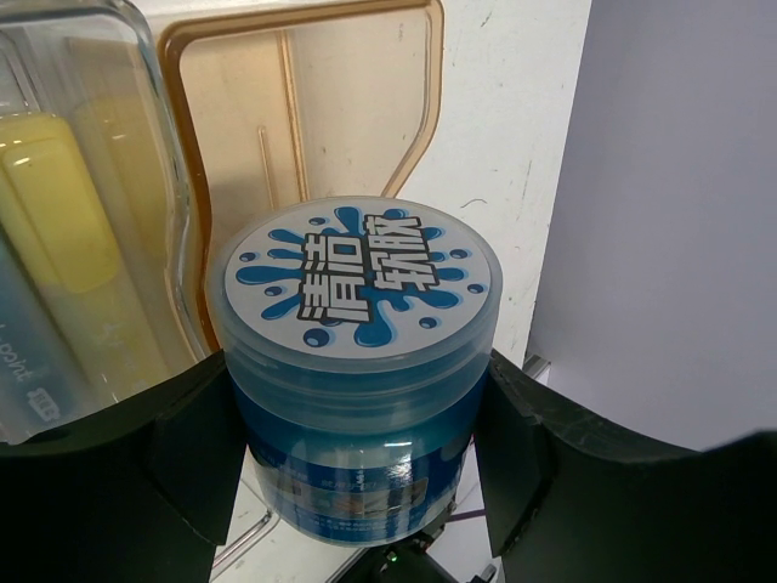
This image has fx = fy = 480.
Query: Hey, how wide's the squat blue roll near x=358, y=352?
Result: 60mm
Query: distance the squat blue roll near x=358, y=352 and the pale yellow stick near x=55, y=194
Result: 91mm
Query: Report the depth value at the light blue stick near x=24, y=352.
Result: 132mm
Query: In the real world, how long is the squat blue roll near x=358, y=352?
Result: 90mm
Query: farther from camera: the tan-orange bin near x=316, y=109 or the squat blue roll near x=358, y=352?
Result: The tan-orange bin
